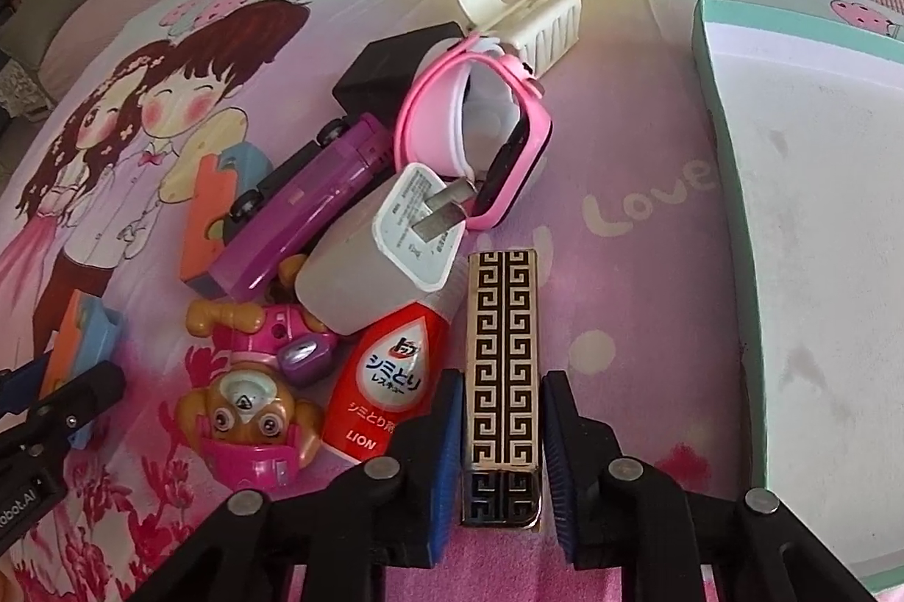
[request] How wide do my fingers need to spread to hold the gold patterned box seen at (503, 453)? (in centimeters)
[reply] 1.8 cm
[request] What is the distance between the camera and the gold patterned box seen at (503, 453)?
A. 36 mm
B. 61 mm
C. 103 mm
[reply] C. 103 mm
